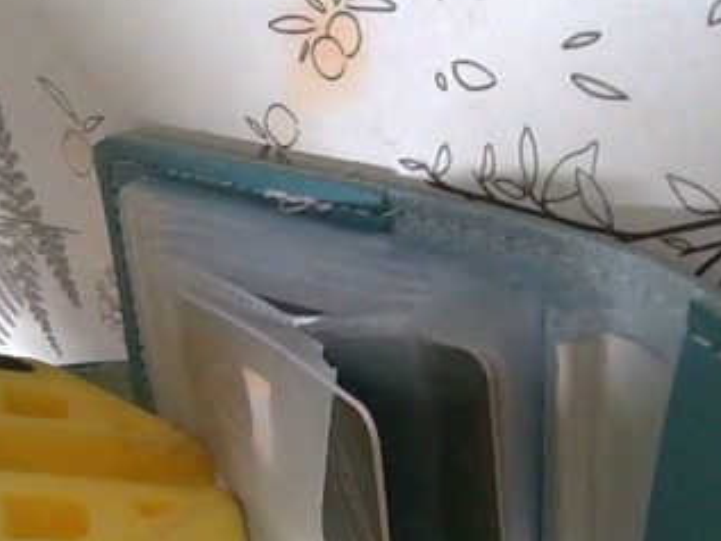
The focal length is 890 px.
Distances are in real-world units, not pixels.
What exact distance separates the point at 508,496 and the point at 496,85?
0.138 feet

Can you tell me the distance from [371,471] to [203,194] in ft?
0.16

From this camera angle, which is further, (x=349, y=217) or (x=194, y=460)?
(x=194, y=460)

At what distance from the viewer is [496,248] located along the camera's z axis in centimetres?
9.0

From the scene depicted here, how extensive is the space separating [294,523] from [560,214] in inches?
2.05

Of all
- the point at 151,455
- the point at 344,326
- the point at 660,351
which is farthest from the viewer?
the point at 151,455

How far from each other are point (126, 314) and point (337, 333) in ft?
0.19

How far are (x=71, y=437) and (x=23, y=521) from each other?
22mm

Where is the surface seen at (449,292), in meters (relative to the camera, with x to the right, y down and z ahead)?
(0.009, 0.002, 0.092)

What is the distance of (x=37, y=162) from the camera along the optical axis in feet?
0.53

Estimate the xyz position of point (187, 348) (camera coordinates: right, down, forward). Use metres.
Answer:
(-0.025, 0.012, 0.129)

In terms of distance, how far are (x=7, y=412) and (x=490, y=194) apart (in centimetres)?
8.3

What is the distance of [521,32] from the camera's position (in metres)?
0.09

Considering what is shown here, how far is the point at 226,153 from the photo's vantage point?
0.12 m

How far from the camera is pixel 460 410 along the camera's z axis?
0.09m

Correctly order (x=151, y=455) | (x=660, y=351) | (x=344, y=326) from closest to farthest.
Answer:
1. (x=660, y=351)
2. (x=344, y=326)
3. (x=151, y=455)

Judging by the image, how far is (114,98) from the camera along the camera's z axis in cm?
13.8

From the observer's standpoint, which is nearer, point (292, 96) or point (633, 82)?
point (633, 82)

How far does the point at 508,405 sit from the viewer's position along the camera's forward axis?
0.09 m

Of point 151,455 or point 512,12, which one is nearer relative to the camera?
point 512,12

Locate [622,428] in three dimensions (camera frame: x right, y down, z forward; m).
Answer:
(0.025, 0.015, 0.083)

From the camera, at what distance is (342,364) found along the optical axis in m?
0.10

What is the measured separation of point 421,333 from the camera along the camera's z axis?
0.303ft
